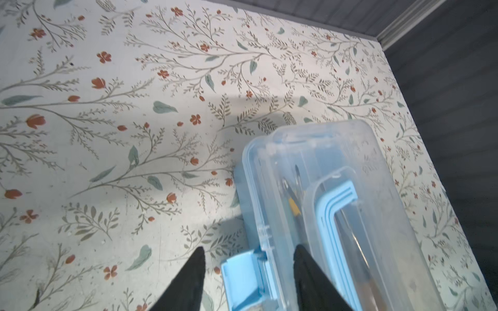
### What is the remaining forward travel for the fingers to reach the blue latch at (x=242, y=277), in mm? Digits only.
49

